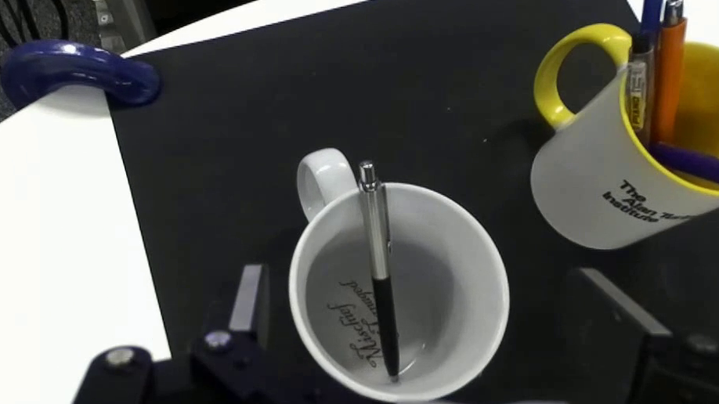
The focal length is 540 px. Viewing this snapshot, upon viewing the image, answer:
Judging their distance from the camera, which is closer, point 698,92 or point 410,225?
point 410,225

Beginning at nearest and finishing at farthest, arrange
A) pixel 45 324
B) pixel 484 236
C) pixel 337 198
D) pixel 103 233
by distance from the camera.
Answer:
pixel 484 236 < pixel 337 198 < pixel 45 324 < pixel 103 233

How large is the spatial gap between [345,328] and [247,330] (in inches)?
7.18

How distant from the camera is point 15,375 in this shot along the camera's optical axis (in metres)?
0.27

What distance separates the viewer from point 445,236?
0.24 metres

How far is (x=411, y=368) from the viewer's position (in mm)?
276

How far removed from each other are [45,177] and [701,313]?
401mm

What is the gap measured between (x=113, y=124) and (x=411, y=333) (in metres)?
0.22

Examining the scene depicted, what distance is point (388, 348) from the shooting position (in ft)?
0.85

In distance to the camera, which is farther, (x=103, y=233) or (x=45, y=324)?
(x=103, y=233)

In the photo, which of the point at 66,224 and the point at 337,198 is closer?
the point at 337,198

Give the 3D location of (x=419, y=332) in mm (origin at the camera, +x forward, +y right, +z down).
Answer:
(286, 31, 69)

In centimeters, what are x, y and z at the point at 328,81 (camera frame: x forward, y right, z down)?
(35.8, -2.1, -8.0)

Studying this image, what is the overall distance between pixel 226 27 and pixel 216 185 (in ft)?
0.38

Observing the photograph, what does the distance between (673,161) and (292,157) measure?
205 mm

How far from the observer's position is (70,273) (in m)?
0.29

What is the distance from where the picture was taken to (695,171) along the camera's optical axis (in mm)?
272

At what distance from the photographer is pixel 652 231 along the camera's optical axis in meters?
0.31

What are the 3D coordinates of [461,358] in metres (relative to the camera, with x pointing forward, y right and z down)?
(0.222, 0.041, 0.064)

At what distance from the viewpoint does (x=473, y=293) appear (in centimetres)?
23.5

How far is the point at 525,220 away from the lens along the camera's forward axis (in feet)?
1.12

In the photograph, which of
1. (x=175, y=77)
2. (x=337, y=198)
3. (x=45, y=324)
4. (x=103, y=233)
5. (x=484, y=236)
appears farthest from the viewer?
(x=175, y=77)

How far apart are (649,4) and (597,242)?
0.454 ft
